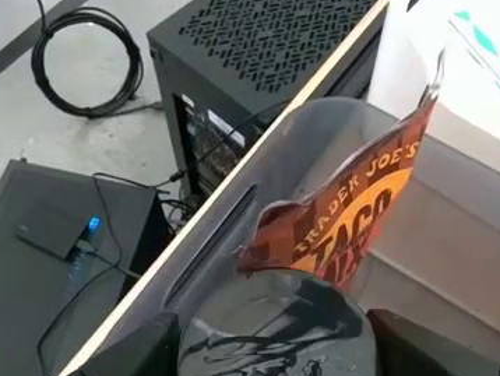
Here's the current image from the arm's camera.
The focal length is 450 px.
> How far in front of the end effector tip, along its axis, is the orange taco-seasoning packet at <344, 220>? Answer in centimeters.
Roughly 2.9 cm.
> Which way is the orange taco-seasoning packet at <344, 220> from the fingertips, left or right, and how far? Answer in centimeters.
2.4 cm right.
